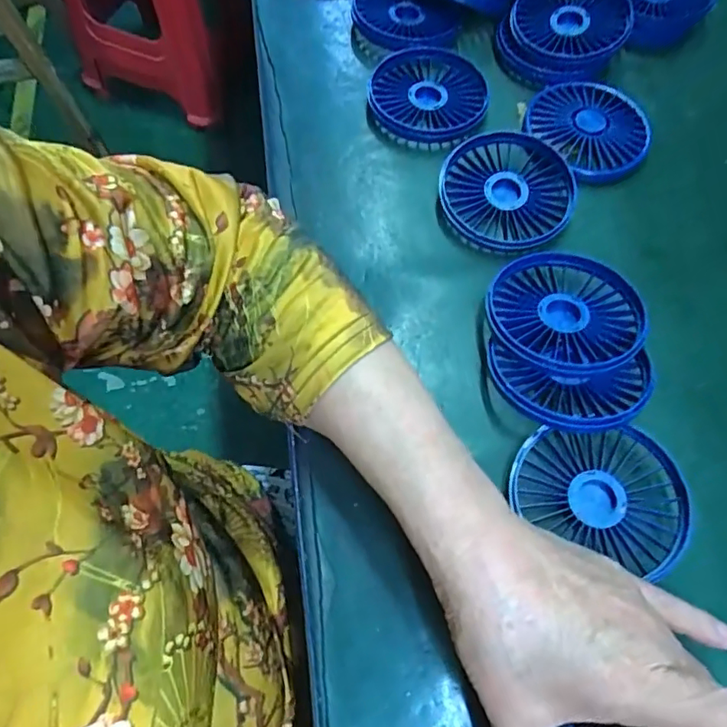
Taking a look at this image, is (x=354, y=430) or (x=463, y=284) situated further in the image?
(x=463, y=284)

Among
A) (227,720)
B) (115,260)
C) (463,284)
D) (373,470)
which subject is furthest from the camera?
(463,284)

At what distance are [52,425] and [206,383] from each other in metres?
0.899

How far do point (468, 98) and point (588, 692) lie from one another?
382 mm

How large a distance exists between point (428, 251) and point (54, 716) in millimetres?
304

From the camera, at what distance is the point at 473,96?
414 mm

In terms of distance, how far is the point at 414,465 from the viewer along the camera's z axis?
0.233 meters

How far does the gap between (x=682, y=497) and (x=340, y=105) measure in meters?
0.348

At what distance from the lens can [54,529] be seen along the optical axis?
7.22 inches

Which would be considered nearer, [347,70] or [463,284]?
[463,284]

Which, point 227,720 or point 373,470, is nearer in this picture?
point 373,470

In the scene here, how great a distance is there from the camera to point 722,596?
10.91 inches

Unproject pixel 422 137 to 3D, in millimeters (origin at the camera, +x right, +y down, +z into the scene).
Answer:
(42, -158, 390)

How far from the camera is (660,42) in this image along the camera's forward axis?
447 millimetres

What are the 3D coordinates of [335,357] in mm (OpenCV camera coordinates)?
(-13, -3, 255)

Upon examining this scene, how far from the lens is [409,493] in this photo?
9.10 inches

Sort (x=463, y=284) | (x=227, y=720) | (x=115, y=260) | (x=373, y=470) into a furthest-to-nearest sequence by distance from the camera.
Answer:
(x=463, y=284)
(x=227, y=720)
(x=373, y=470)
(x=115, y=260)

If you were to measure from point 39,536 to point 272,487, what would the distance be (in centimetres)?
28.4

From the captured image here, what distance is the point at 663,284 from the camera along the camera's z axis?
356mm

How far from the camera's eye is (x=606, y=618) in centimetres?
21.4

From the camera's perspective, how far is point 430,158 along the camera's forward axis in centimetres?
40.8

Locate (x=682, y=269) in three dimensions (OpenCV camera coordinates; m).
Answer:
(0.206, -0.061, 0.360)

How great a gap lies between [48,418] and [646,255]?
13.85 inches
